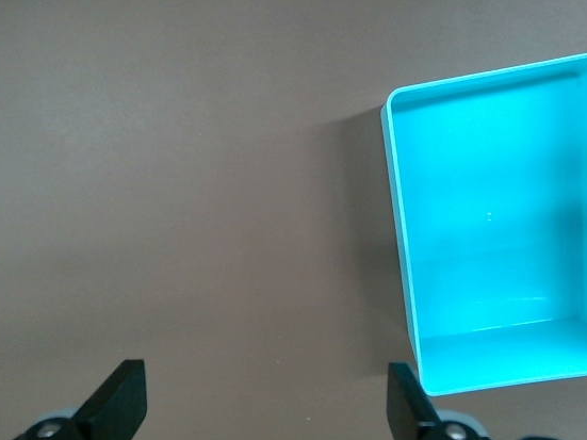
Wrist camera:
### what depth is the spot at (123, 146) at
19.5 inches

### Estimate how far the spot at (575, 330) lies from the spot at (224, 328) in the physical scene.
17.0 inches

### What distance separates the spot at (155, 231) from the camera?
20.3 inches

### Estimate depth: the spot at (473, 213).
19.3 inches

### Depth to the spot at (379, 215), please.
19.6 inches

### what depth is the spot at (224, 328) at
21.3 inches

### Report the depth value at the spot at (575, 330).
19.1 inches

